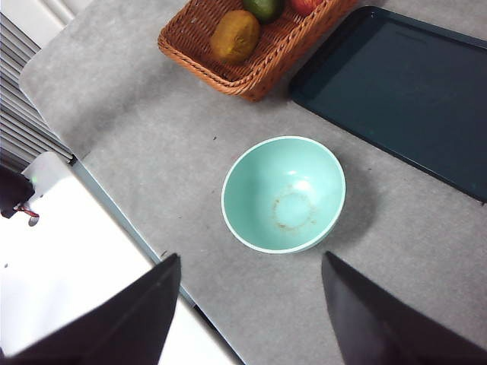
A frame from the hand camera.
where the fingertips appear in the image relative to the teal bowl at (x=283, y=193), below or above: below
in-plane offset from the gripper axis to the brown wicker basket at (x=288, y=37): right: 4 centimetres, up: 8 centimetres
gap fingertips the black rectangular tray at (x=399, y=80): 35 centimetres
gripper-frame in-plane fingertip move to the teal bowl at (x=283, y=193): right: 4 centimetres, down: 8 centimetres
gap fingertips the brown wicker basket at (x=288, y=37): 34 centimetres
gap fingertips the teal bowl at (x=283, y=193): 26 centimetres
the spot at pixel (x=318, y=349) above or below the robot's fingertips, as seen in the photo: below
